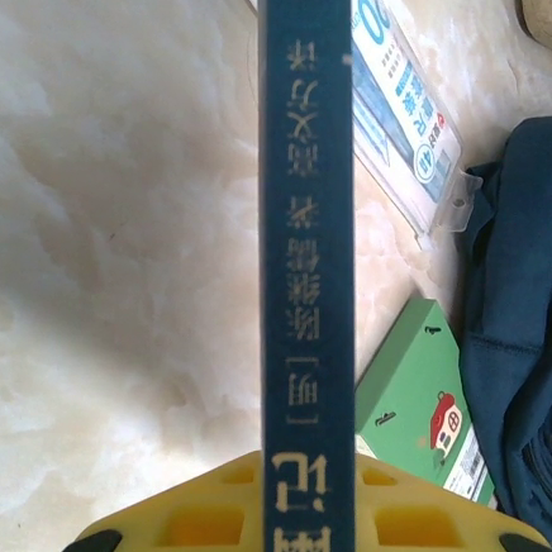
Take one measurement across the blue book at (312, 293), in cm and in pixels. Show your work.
True span ≈ 1.0 cm
Opposite edges: (261, 293), (354, 293)
Apparent span = 354 - 261 = 93 px
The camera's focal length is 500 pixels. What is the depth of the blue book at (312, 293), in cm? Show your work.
Distance from the camera = focal length * true span / apparent span = 500 * 1.0 / 93 = 5.4 cm
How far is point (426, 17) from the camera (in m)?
0.303
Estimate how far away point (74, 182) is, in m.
0.166
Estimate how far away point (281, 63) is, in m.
0.055
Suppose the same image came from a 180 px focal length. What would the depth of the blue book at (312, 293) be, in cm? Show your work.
Distance from the camera = focal length * true span / apparent span = 180 * 1.0 / 93 = 1.9 cm
